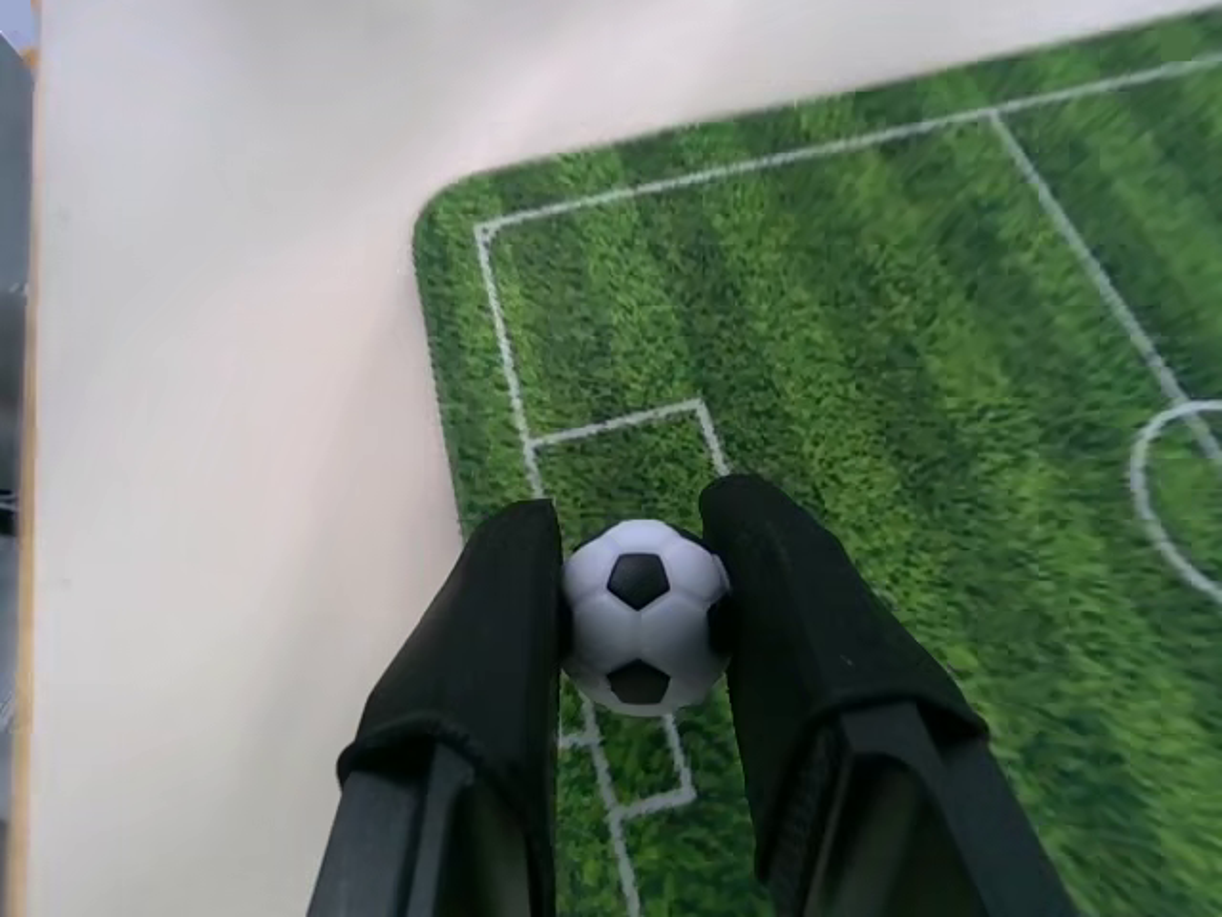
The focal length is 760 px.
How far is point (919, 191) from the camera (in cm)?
15.5
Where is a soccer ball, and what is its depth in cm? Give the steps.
Location: (646, 614)
Edges: (644, 715), (648, 520)
Apparent span = √((648 - 644)² + (715 - 520)²) = 195 px
Actual span ≈ 2.2 cm
Distance = focal length · actual span / apparent span = 760 · 2.2 / 195 = 8.6 cm
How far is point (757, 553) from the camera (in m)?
0.078
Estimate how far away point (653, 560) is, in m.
0.085
